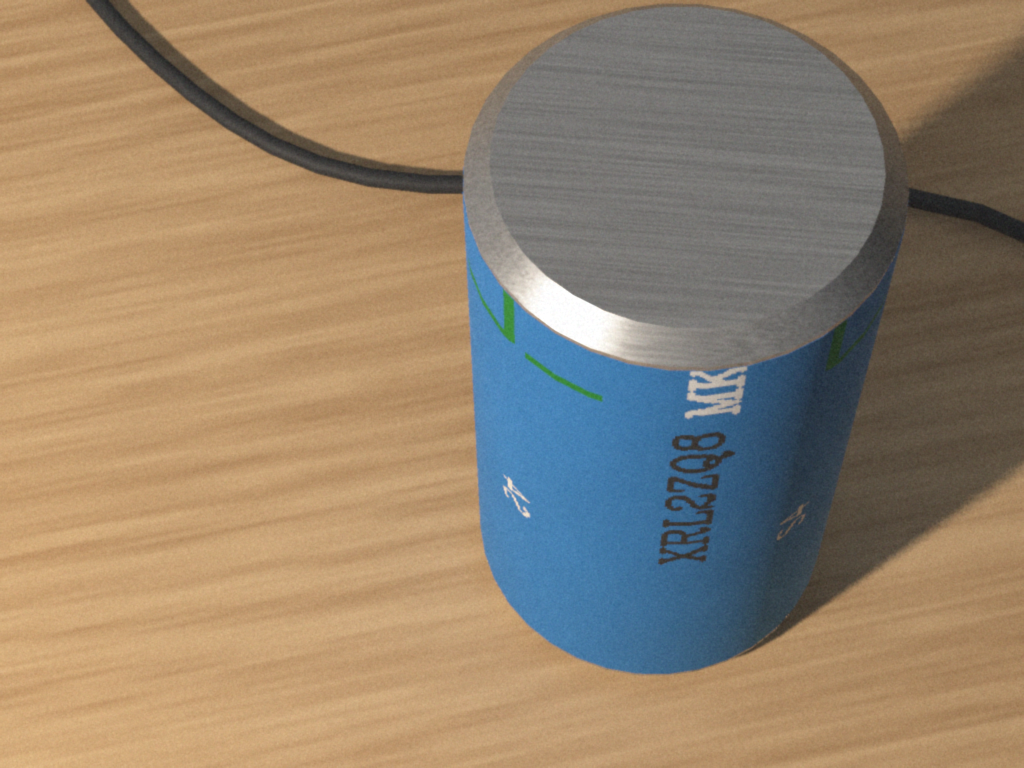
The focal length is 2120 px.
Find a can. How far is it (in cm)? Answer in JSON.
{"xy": [671, 324], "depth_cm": 29.7}
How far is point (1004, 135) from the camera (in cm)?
46.3
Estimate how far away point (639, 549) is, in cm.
35.0
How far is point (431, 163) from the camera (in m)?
0.461
